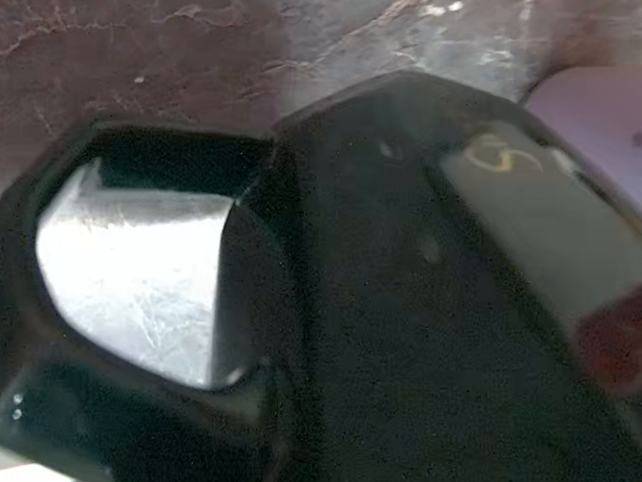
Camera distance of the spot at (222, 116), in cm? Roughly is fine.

19 cm.

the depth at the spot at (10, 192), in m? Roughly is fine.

0.07 m.

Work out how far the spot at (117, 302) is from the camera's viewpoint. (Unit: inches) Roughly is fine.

8 in.

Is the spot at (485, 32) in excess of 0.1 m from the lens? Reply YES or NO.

YES.

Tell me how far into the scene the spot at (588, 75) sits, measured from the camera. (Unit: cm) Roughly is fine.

23 cm.

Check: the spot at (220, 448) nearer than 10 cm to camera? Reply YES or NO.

YES.

